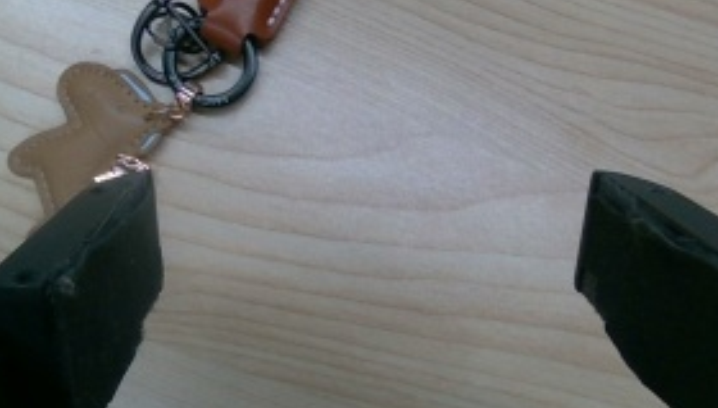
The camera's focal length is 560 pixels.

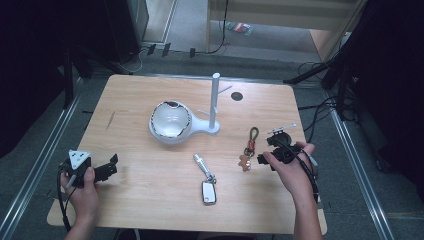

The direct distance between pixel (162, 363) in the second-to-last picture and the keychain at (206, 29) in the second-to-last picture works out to 96 mm.
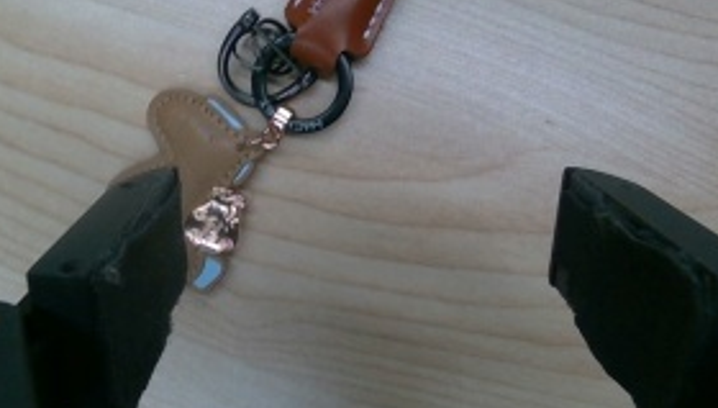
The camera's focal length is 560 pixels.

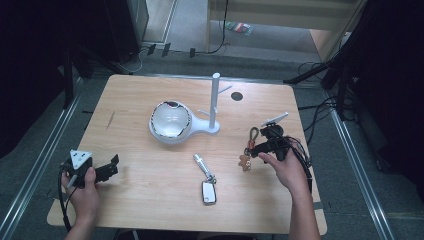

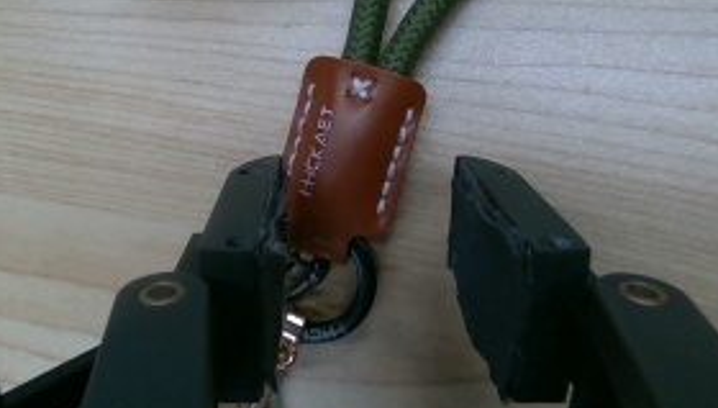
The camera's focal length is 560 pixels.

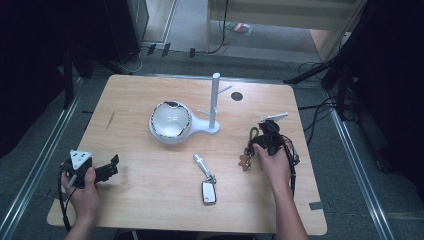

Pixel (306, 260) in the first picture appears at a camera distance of 166 mm.
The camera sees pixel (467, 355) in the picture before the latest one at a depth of 117 mm.
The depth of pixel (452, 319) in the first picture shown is 172 mm.
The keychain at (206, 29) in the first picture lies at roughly 156 mm from the camera.
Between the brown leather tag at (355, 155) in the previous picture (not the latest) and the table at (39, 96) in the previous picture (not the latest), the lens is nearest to the brown leather tag.
